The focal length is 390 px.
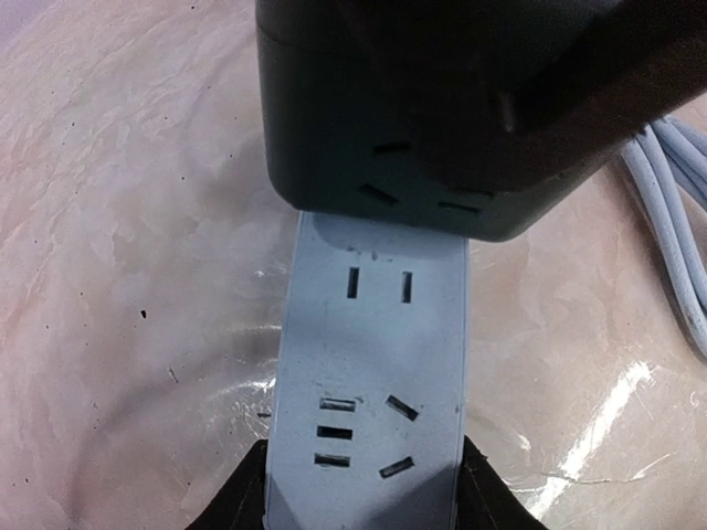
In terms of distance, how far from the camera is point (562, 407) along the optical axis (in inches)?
4.06

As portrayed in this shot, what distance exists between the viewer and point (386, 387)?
0.083m

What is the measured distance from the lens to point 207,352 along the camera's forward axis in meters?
0.117

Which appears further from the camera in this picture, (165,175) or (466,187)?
(165,175)

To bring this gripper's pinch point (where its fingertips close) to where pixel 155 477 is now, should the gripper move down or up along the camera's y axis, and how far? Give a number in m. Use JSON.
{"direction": "down", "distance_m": 0.018}

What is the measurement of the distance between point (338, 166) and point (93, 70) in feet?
0.718

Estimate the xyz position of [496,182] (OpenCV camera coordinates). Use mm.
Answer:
(24, -14, 63)

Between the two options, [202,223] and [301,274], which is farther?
[202,223]

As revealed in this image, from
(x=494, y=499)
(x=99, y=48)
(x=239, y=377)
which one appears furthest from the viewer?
(x=99, y=48)

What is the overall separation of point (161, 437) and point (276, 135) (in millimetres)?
103

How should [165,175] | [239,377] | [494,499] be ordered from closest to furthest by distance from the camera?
[494,499] → [239,377] → [165,175]

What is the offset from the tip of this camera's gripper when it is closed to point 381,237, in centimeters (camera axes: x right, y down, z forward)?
(0.5, -5.8, 0.2)

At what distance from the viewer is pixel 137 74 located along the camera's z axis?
172 millimetres

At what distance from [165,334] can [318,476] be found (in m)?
0.075

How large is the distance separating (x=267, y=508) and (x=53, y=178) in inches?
7.13

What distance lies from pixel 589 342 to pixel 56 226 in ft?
0.713

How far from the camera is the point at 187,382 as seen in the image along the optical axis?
0.114 metres

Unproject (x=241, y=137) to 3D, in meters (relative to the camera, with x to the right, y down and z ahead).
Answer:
(-0.045, -0.052, 0.147)

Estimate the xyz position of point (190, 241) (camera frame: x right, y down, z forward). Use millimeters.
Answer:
(-59, -9, 132)

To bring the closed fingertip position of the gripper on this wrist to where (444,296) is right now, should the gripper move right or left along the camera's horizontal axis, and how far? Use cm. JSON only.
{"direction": "right", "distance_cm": 2.0}

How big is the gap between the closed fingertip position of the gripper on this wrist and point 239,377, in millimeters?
45

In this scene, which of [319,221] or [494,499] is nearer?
[494,499]

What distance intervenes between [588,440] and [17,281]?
9.30 inches

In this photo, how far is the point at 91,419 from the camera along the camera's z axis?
11.1cm

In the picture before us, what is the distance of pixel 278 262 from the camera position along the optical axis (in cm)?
12.6

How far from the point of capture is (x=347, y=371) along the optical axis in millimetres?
85

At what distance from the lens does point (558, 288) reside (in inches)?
4.59
